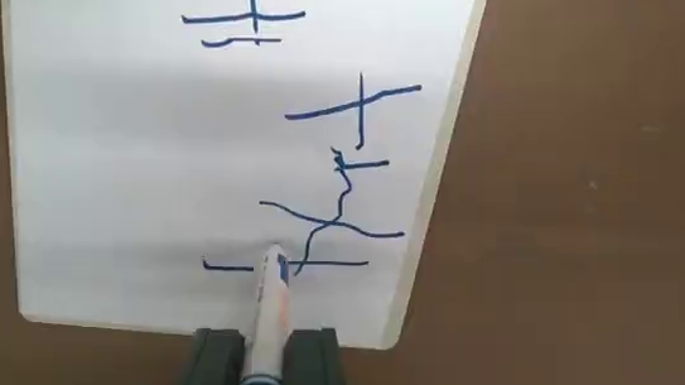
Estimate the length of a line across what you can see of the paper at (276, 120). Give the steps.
Real size: about 22.1 cm
Edge pixels: (9, 120), (452, 120)
Size in pixels = 452 - 9 = 443 px
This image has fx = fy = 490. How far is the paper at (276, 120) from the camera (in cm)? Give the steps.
Distance = focal length * real size / size in pixels = 490 * 22.1 / 443 = 24.4 cm
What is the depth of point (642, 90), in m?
0.254
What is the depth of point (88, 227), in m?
0.259
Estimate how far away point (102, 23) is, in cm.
22.3
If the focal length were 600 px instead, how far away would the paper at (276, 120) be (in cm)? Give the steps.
Distance = focal length * real size / size in pixels = 600 * 22.1 / 443 = 29.9 cm
